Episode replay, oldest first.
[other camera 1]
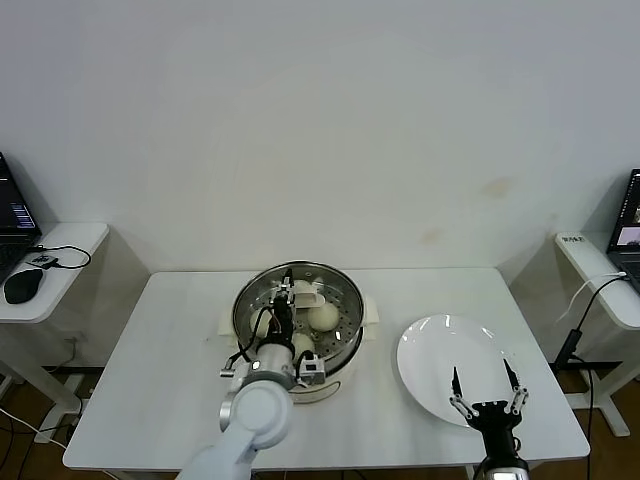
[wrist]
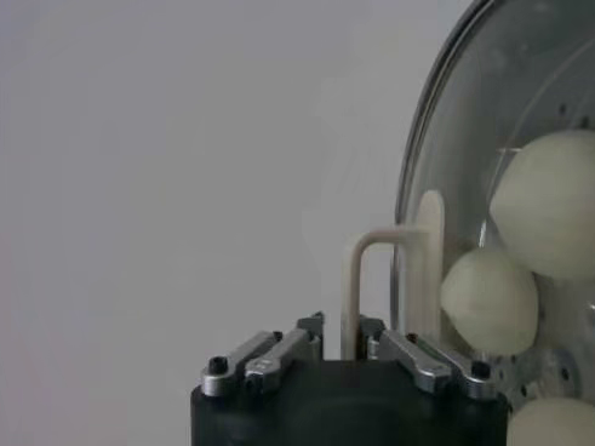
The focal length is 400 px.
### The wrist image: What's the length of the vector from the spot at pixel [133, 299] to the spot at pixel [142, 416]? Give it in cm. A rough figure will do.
15

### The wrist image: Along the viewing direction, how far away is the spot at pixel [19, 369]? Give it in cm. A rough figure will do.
54

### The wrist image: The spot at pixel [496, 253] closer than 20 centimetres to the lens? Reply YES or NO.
NO

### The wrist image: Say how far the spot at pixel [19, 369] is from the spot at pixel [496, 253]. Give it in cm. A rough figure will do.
60

